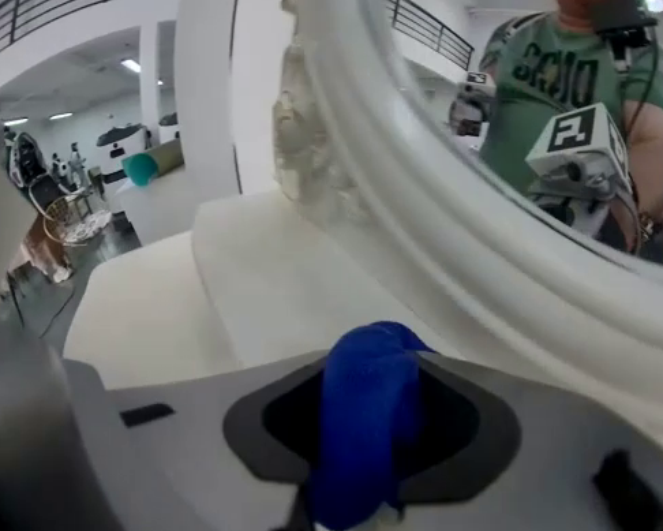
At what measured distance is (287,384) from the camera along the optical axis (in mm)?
76

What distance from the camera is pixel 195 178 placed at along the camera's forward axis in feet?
2.955

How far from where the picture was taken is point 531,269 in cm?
5.5

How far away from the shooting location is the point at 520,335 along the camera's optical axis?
0.063 m

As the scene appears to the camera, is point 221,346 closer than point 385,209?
No

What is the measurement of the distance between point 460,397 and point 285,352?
10.5 centimetres

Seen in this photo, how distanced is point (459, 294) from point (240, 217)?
0.269 m

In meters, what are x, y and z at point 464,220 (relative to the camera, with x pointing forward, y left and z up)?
(0.074, -0.056, 0.019)

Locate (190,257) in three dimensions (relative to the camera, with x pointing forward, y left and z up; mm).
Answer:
(352, 259, 11)

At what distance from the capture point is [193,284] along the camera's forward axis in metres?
0.305

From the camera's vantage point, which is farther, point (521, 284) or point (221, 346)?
point (221, 346)

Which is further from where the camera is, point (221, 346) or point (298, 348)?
point (221, 346)

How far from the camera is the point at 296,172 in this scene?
0.709 ft

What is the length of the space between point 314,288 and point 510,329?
0.461 feet

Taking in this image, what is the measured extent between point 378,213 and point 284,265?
0.365 feet

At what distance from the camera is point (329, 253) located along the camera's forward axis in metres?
0.205

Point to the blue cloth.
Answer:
(367,429)

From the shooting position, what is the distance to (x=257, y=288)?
0.174 m
